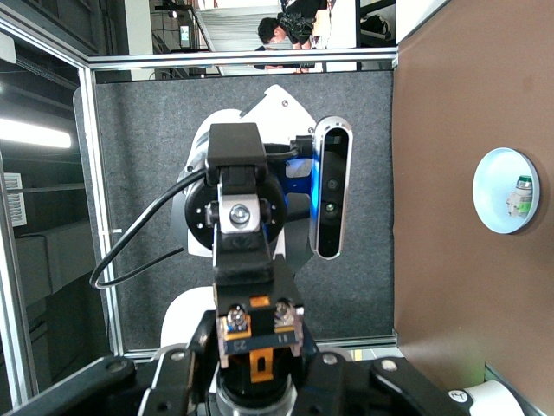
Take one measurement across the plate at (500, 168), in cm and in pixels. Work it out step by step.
Actual size ≈ 18.0 cm
Edges: (506, 148), (506, 233)
Size in the image = 233 - 148 = 85 px
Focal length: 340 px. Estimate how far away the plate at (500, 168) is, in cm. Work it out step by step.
Distance from the camera = focal length · actual size / size in the image = 340 · 18.0 / 85 = 72.0 cm
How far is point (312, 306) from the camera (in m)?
1.457
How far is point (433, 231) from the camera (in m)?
1.064
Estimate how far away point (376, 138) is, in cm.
136.0
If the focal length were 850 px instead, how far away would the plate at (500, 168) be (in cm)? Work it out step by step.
Distance from the camera = focal length · actual size / size in the image = 850 · 18.0 / 85 = 180.0 cm
